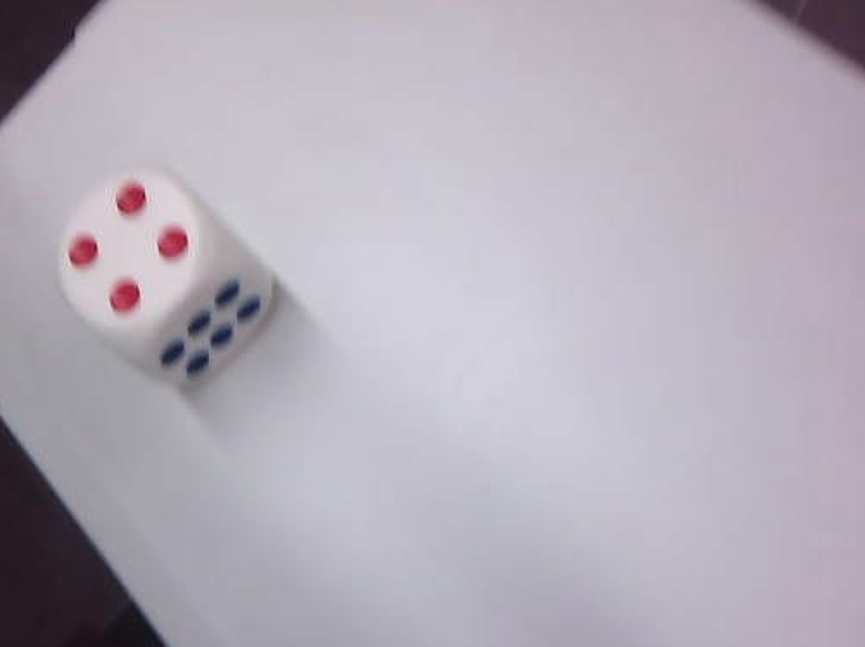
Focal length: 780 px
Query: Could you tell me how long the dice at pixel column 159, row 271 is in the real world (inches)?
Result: approximately 4.4 inches
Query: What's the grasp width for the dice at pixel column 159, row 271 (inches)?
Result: approximately 3.0 inches
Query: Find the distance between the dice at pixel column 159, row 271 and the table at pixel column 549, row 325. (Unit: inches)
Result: approximately 7.7 inches
